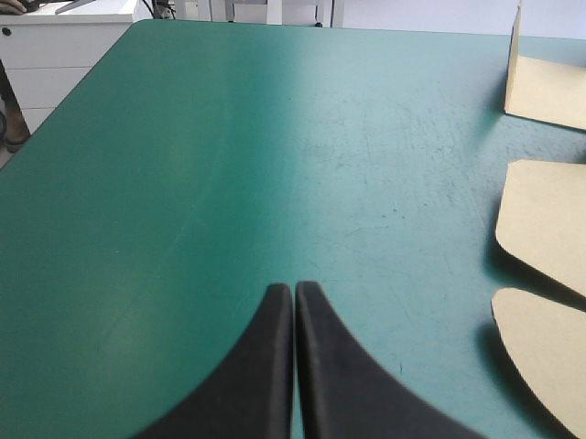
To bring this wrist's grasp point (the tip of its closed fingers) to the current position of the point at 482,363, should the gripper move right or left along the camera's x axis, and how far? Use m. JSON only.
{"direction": "right", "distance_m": 0.123}

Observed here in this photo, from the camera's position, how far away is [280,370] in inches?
3.04

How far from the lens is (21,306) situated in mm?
320

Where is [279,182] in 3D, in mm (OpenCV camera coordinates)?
(-9, -14, 429)

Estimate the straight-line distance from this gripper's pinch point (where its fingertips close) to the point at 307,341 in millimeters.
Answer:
32

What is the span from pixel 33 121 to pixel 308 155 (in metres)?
1.356

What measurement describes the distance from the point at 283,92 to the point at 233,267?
281mm

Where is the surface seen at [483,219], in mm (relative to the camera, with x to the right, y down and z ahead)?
(169, 20, 396)

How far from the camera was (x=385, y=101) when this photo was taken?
1.801 feet

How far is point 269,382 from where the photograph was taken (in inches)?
2.86

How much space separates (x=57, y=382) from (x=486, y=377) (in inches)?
10.47

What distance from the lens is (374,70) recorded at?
0.610 metres

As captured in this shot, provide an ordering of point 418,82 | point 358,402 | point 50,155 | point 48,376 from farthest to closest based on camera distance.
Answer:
point 418,82, point 50,155, point 48,376, point 358,402

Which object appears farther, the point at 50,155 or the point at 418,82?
the point at 418,82

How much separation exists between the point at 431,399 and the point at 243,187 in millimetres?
236

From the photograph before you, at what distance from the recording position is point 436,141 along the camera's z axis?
1.596ft

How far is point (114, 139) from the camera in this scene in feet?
1.563

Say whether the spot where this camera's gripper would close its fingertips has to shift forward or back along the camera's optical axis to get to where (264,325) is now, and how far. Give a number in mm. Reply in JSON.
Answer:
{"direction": "back", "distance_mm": 27}

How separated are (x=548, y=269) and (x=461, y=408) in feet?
0.477

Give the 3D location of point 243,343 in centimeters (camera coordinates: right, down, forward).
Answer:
(-0.9, 2.8, 8.7)

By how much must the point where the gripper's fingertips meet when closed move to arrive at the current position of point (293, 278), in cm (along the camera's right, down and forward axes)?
(0.2, 3.0, 22.3)

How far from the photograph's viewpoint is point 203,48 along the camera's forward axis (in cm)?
65.2

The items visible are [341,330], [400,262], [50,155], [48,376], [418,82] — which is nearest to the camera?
[341,330]

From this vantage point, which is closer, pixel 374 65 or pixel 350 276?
pixel 350 276

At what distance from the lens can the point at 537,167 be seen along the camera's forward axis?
0.453 meters

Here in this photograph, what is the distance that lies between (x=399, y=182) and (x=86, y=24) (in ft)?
3.972

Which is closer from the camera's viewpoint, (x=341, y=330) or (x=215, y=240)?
(x=341, y=330)
